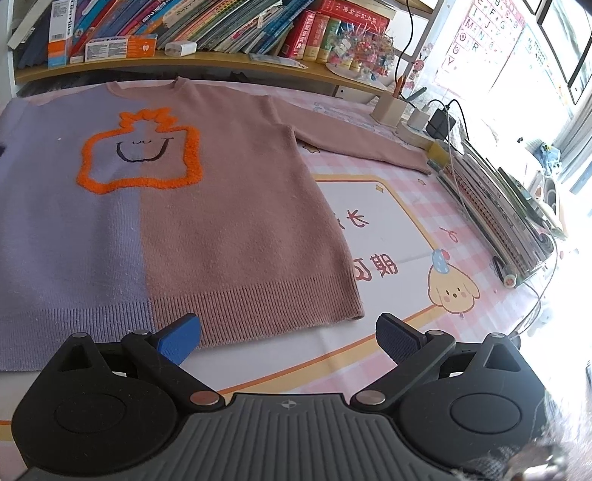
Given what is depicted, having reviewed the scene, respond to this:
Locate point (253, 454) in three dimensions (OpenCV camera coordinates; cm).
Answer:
(-0.7, 3.8, 3.9)

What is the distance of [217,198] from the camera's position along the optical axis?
0.836 feet

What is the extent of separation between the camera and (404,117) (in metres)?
0.578

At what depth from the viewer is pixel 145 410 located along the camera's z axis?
1.80 inches

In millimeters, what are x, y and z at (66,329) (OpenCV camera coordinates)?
(-151, 58, 133)

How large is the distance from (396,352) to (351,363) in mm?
103

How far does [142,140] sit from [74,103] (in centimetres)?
17.9

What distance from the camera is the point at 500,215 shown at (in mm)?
379

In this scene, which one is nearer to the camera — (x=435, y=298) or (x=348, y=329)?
(x=348, y=329)

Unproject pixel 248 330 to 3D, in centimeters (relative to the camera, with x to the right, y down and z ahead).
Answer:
(-3.2, 6.1, 18.4)

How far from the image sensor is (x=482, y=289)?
0.316 meters

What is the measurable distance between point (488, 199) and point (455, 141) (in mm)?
186

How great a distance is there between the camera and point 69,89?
1.096 feet

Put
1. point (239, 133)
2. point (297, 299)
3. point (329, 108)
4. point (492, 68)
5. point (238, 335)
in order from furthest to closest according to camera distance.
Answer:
point (492, 68), point (329, 108), point (239, 133), point (297, 299), point (238, 335)

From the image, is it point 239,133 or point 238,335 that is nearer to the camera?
point 238,335

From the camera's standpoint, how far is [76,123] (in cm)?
26.2

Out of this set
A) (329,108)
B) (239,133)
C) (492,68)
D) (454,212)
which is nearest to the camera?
(239,133)

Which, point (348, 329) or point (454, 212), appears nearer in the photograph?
point (348, 329)

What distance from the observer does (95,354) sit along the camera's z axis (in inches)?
2.51

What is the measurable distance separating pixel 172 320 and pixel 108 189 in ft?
0.475

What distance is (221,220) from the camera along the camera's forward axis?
23.9 cm

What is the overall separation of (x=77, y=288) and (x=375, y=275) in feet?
0.844

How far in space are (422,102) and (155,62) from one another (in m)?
0.558
